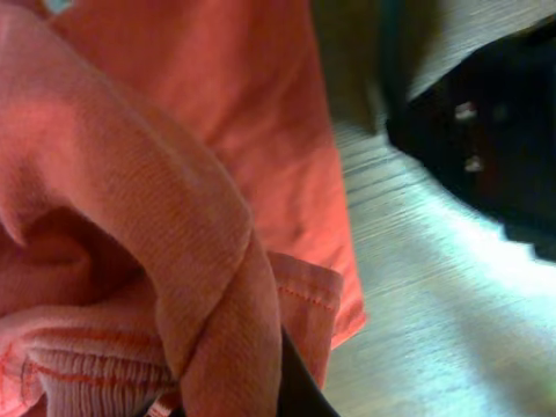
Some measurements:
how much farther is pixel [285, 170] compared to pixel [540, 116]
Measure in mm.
92 mm
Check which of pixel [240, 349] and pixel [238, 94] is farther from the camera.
Pixel [238, 94]
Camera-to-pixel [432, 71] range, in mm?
204 mm
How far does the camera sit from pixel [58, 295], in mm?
149 mm
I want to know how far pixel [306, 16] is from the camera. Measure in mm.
177 mm
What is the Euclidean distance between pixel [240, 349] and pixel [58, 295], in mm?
113 mm
